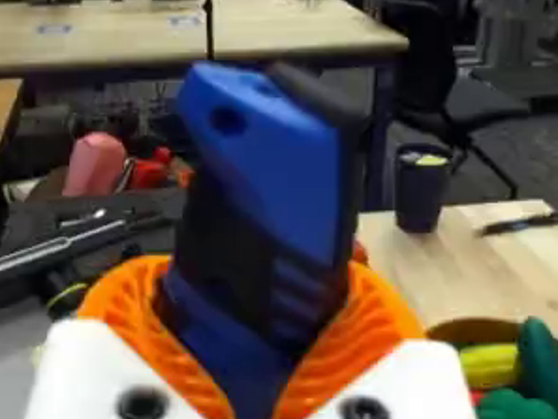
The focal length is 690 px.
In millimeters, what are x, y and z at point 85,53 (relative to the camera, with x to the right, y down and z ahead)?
(-593, -478, 2074)

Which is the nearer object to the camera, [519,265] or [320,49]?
[519,265]

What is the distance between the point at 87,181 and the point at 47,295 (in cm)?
80.0

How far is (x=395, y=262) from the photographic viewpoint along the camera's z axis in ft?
2.736

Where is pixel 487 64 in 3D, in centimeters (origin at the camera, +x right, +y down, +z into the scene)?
(119.0, -83.2, 403.9)

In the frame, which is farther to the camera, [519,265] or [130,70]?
[130,70]

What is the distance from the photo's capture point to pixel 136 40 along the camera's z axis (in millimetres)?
2214

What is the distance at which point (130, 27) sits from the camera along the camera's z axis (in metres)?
2.367

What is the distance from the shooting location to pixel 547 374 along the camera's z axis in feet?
1.637

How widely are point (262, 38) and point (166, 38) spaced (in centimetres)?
31.4

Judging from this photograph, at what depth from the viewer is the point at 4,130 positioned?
147.7 cm

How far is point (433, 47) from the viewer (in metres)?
2.374

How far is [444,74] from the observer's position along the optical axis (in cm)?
238.7

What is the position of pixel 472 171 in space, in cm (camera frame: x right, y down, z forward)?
(79.8, -15.6, 291.5)

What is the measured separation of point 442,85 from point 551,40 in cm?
235.9

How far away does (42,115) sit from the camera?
2.541 metres

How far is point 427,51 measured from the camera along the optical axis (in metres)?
2.385

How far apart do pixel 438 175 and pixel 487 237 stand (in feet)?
0.335

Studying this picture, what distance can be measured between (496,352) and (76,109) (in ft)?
7.869

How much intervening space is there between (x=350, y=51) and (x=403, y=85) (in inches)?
13.99
